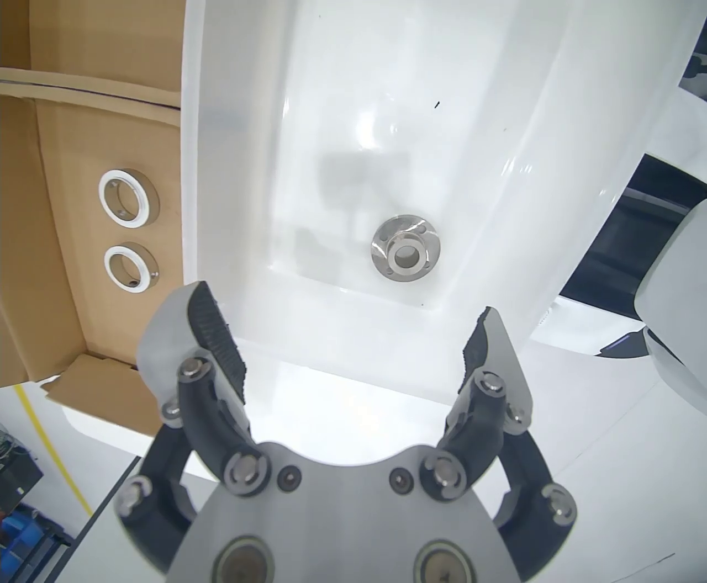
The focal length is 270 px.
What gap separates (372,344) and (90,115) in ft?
1.06

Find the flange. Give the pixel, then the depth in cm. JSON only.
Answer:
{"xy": [387, 243], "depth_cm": 21.2}

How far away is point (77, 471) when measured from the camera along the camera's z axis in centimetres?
201.3

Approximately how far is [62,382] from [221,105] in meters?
0.39

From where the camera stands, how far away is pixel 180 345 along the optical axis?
81 millimetres

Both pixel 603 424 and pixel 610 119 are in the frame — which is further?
pixel 603 424

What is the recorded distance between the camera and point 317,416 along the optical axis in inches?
13.25

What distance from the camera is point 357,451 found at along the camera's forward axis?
368mm

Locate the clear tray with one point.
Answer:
(231, 166)

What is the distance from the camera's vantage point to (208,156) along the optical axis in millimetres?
127

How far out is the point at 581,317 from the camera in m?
0.59

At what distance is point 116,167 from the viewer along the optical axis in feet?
0.71

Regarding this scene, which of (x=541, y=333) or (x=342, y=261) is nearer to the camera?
(x=342, y=261)

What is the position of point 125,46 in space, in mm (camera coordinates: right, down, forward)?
(-165, -188, 176)

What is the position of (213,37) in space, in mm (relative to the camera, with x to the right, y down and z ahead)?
(-56, -109, 103)

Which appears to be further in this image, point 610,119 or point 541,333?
point 541,333

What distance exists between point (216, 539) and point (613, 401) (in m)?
1.69

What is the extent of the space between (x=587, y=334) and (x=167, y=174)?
34.45 inches

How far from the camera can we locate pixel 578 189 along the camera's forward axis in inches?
7.48
